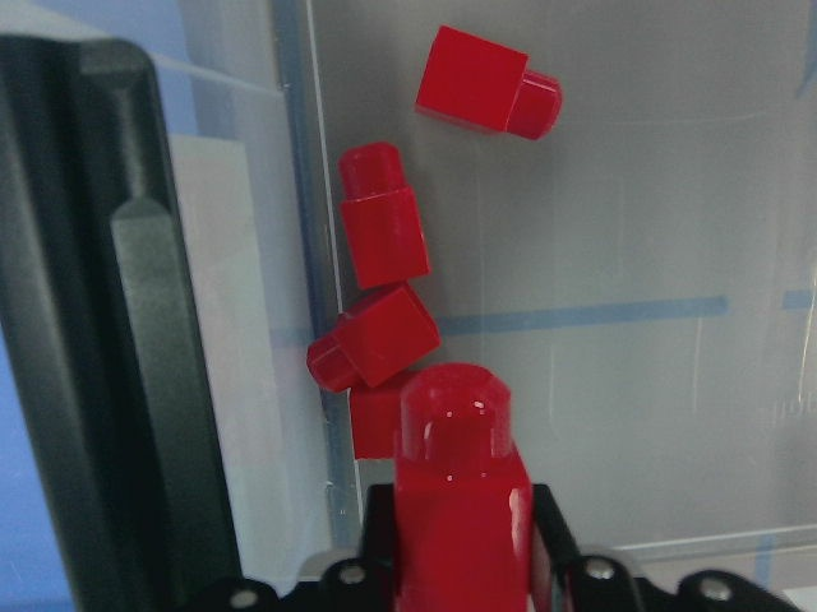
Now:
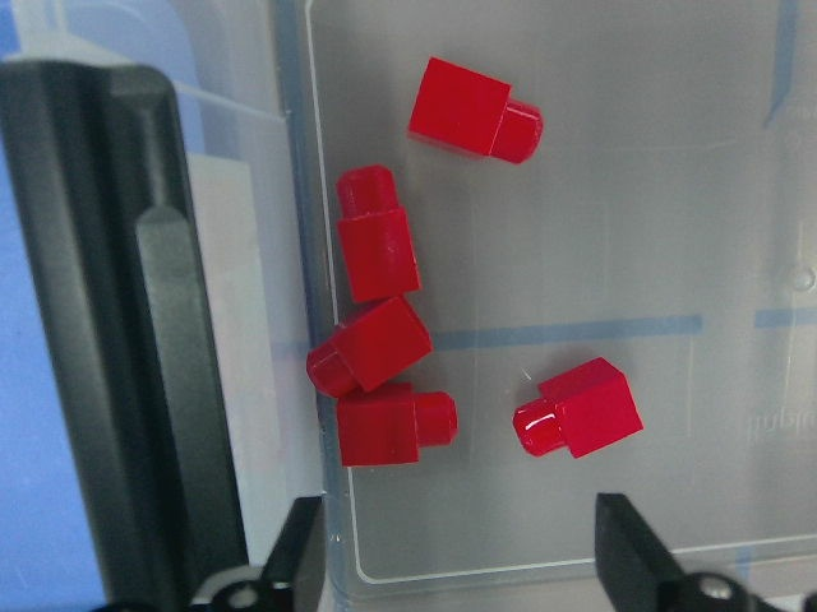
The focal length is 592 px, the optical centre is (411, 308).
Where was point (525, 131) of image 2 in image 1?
[542, 105]
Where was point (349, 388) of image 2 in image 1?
[353, 383]
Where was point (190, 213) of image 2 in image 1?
[174, 206]
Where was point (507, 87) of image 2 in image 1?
[524, 57]
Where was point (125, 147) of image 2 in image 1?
[94, 132]
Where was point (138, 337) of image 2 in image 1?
[117, 346]
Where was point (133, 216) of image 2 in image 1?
[107, 210]
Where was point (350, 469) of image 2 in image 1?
[357, 461]
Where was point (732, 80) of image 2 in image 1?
[763, 46]
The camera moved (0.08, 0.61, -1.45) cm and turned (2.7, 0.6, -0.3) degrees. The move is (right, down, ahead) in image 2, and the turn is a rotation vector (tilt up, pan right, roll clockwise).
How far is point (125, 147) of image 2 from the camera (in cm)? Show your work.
Same point in image 1: (94, 132)
Lens distortion: small
Corrected for the turn = (94, 132) rotated by (-2.7, -0.6, 0.3) degrees = (91, 159)
Disparity in x = 91 - 125 = -34 px
Pixels from centre = 91 - 411 = -320 px
Depth = (focal length · move right - pixels from centre · move ahead) / disparity = (592 · 0.08 - (-320) · (-1.45)) / (-34) = (47.36 - 464) / (-34) = -416.64 / (-34) = 12.3 cm
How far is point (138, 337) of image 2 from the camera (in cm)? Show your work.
Same point in image 1: (117, 346)
Lens distortion: small
Corrected for the turn = (117, 346) rotated by (-2.7, -0.6, 0.3) degrees = (108, 373)
Disparity in y = 373 - 337 = 36 px
Pixels from centre = 373 - 308 = 65 px
Depth = (focal length · move down - pixels from centre · move ahead) / disparity = (592 · 0.61 - 65 · (-1.45)) / 36 = (361.12 - (-94.25)) / 36 = 455.37 / 36 = 12.6 cm
